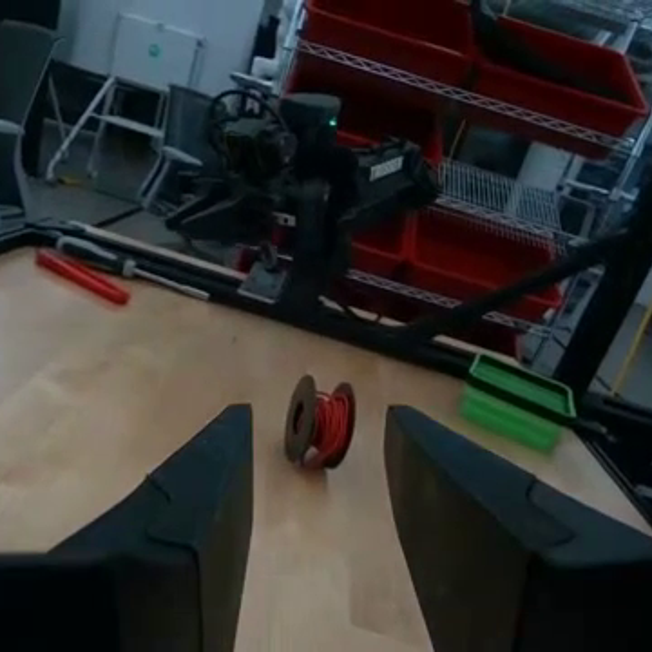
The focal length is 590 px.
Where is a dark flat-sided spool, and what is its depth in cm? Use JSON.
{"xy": [303, 406], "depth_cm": 45.8}
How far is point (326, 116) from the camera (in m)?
0.60
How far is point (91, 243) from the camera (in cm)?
75.3
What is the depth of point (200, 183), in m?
0.63
